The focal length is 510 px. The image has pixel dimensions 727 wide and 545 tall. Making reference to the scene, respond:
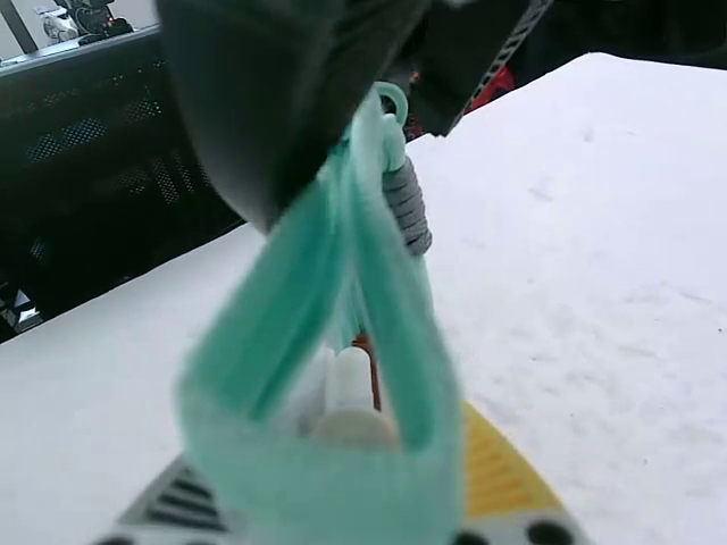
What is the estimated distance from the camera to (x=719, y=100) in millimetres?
557

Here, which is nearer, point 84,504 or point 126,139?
point 84,504

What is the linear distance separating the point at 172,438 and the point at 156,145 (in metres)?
0.375

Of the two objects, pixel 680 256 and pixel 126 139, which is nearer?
pixel 680 256

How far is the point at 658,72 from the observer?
25.26 inches

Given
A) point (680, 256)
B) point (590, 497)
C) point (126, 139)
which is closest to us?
point (590, 497)

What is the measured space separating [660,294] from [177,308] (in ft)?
1.196

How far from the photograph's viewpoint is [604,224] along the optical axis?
0.416 meters

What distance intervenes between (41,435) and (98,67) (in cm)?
33.4

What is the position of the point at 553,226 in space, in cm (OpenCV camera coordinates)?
(15.6, -3.9, 42.6)

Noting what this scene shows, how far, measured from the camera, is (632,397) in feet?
0.945

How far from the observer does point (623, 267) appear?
1.221ft

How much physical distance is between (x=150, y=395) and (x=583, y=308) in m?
0.303

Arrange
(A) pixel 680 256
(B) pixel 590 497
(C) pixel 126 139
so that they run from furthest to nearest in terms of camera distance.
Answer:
1. (C) pixel 126 139
2. (A) pixel 680 256
3. (B) pixel 590 497

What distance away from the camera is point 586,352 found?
0.318 meters

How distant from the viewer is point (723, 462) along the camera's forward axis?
0.821 ft

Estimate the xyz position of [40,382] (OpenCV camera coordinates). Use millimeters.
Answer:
(-248, 83, 393)

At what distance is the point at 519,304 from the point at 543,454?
117mm

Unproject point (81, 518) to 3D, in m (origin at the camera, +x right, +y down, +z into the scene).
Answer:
(-0.163, 0.140, 0.294)

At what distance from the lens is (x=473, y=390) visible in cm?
31.2

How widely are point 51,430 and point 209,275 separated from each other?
0.549ft

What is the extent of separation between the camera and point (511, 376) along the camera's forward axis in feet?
1.029

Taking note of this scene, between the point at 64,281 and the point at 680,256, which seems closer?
the point at 680,256
